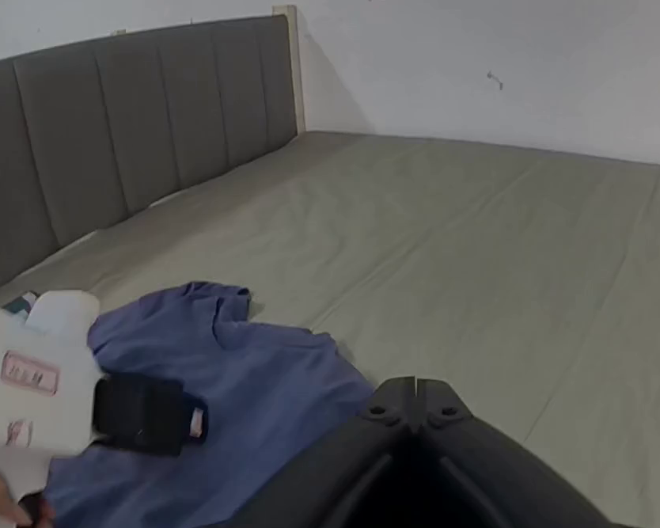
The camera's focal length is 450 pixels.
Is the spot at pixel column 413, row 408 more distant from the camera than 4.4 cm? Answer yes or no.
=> yes
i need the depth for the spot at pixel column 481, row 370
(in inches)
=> 16.7 in
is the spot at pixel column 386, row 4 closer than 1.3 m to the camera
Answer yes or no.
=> yes
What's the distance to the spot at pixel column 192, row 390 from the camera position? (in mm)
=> 435 mm
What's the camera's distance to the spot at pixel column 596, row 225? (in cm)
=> 63.7 cm
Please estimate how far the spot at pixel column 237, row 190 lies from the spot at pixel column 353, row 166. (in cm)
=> 26.3 cm
